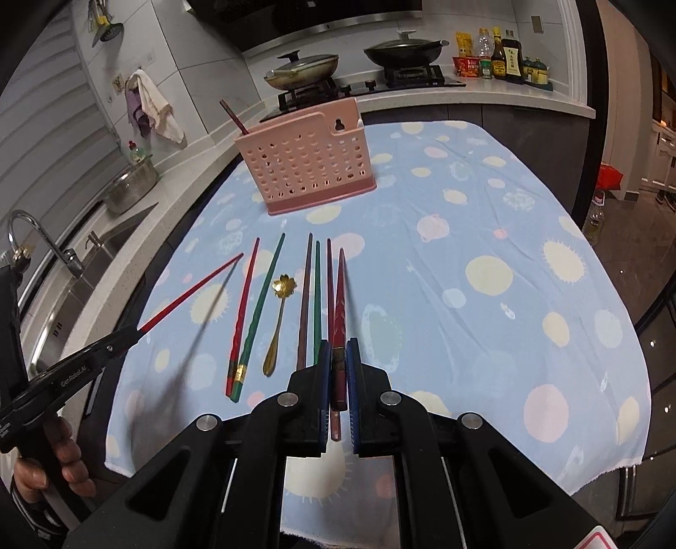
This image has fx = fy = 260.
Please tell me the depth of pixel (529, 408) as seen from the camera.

Approx. 14.9 centimeters

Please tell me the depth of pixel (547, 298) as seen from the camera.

Approx. 20.1 centimeters

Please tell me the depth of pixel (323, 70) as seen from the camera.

Approx. 75.8 centimeters

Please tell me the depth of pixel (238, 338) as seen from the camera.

Approx. 26.8 centimeters

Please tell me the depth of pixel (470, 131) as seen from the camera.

Approx. 47.6 centimeters

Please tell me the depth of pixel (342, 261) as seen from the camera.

Approx. 30.5 centimeters

